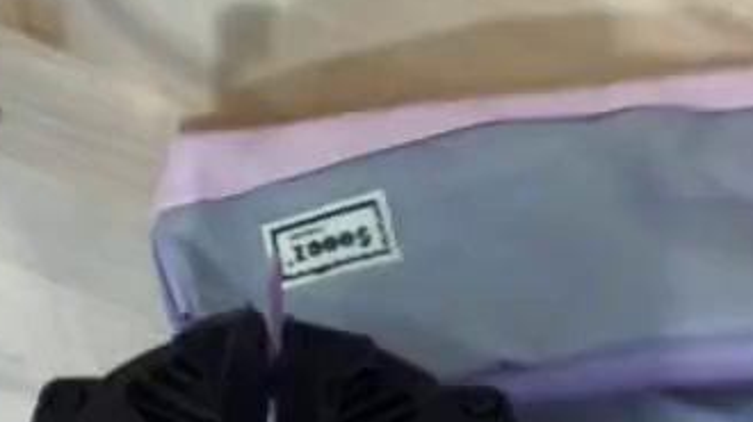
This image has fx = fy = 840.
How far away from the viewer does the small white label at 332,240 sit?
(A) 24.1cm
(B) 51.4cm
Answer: (A)
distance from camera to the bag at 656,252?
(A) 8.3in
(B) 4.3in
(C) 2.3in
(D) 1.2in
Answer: (A)
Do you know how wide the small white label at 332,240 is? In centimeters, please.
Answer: 2.1cm.
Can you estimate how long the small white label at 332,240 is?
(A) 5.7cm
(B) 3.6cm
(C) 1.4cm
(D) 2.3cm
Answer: (B)
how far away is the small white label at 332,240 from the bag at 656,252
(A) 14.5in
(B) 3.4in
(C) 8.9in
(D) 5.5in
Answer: (B)
